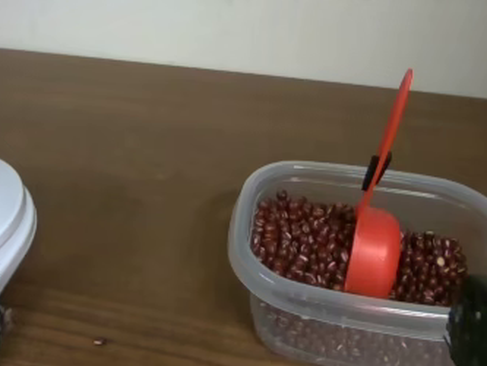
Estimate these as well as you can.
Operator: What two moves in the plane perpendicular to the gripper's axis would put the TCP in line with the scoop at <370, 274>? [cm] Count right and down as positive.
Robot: [7.6, 11.5]
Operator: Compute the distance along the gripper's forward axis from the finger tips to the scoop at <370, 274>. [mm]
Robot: 131
